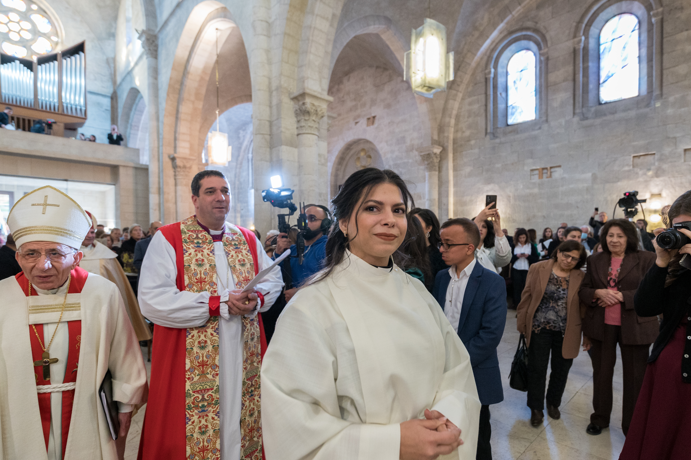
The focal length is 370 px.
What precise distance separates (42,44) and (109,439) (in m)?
22.5

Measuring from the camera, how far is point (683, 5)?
837 centimetres

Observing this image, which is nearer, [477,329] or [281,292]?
[477,329]

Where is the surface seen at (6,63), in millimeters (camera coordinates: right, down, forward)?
(-12077, -5918, 14426)

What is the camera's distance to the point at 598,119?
9584 mm

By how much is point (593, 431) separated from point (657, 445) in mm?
1850

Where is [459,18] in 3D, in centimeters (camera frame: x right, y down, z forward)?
(359, -653, 1172)

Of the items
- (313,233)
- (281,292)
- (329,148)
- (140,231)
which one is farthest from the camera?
(329,148)

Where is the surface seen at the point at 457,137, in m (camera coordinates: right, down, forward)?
(3.95, -3.22, 13.01)

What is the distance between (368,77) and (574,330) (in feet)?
47.7

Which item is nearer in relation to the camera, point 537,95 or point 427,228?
point 427,228

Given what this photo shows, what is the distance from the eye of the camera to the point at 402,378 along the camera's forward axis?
1047 millimetres

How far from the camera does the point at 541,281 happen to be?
3246 mm

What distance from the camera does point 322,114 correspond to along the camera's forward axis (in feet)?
26.2

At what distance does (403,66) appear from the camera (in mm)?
12392

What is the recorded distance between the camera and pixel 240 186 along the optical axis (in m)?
22.9

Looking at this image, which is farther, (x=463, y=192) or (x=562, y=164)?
(x=463, y=192)

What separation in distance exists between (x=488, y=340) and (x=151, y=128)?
46.5ft

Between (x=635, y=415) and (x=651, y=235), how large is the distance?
637cm

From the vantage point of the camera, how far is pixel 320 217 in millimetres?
3097

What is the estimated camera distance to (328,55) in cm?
818

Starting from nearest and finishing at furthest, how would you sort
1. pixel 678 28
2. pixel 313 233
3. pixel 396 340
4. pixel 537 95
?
pixel 396 340 < pixel 313 233 < pixel 678 28 < pixel 537 95

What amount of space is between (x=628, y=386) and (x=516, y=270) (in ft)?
14.9
